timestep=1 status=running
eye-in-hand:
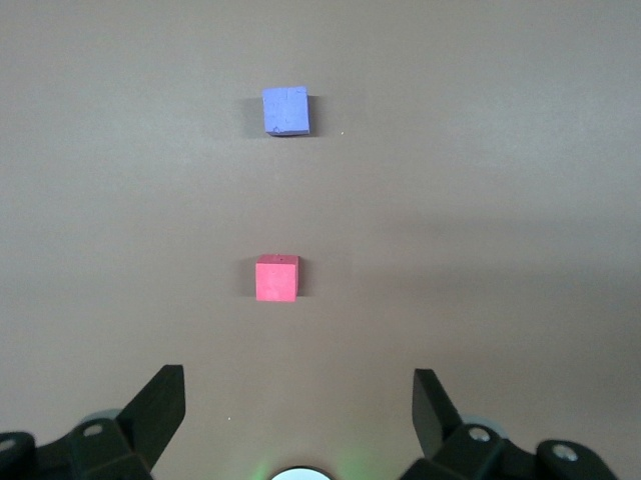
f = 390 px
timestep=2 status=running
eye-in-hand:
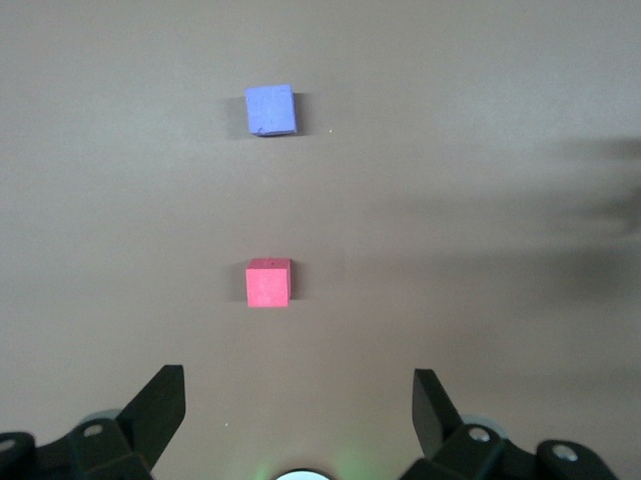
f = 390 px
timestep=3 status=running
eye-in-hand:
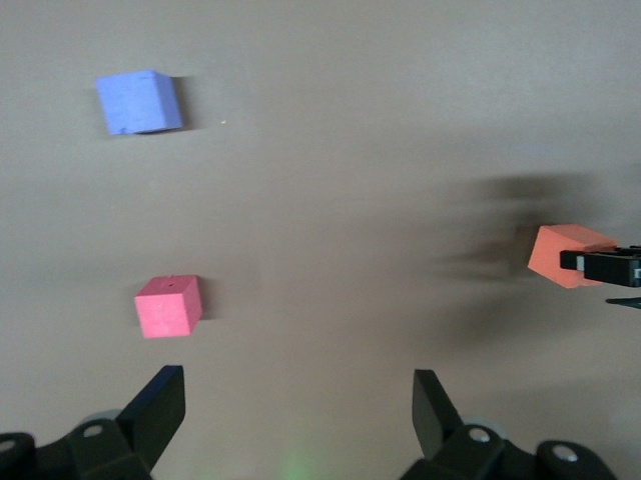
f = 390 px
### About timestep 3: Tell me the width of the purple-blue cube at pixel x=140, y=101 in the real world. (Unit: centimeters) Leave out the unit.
8.4

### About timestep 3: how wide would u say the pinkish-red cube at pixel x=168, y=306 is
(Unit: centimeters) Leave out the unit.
8.4

